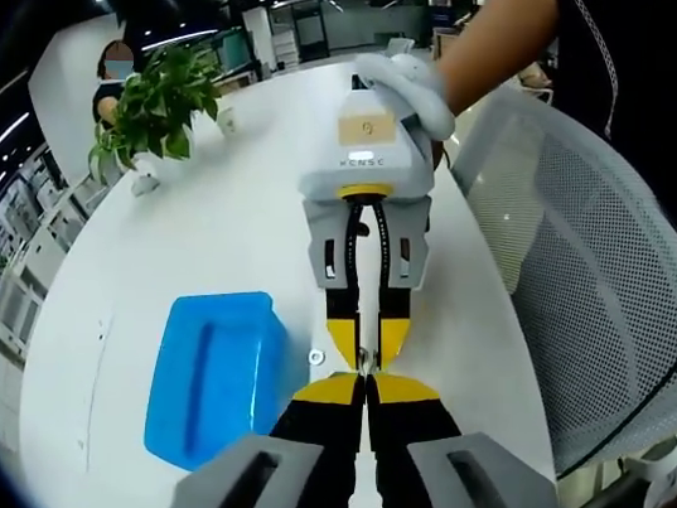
(1) How far is the container at pixel (213, 372) from me, looking through this camera in centimetres?
Solution: The camera is 23.7 centimeters from the container at pixel (213, 372).
(2) How far into the scene is point (325, 241), counting from the camera in centimetres?
Solution: It's 18.0 centimeters away.
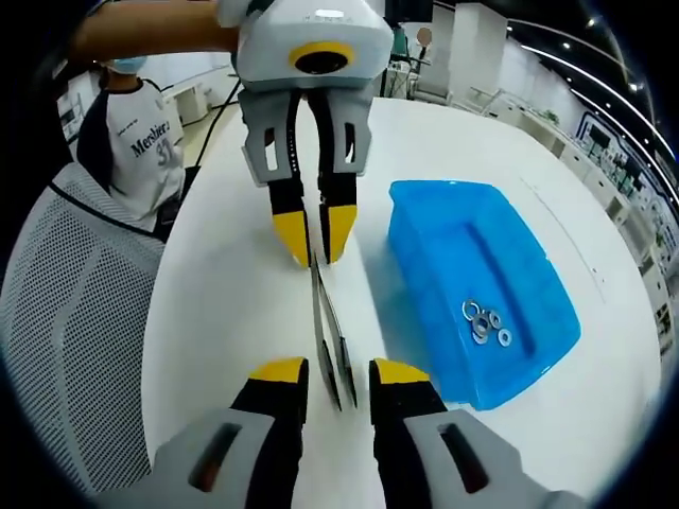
(3) How far is the container at pixel (446, 227) from me, looking through this camera in centimetres?
Solution: The camera is 20.8 centimeters from the container at pixel (446, 227).
(4) How far into the scene is point (316, 172), counting from the camera in centimetres?
Solution: It's 26.7 centimeters away.
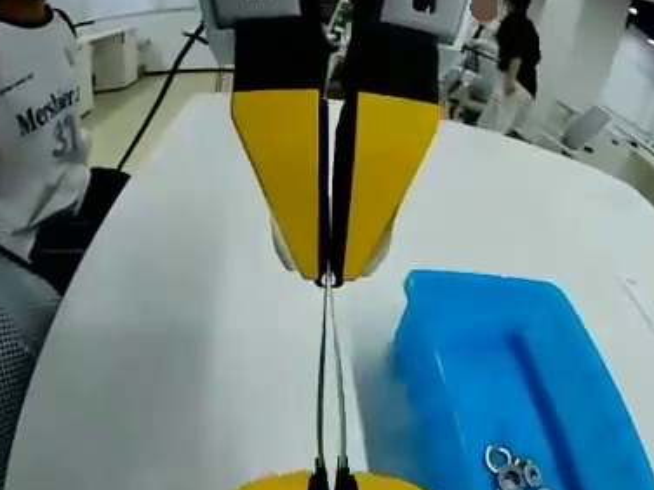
(5) How far is the white table at pixel (180, 355) from me, looking through this camera in centimetres?
Solution: The camera is 19.6 centimeters from the white table at pixel (180, 355).
(6) How far into the scene is the blue container at pixel (473, 337), counting from the camera in centimetres?
Solution: It's 23.5 centimeters away.
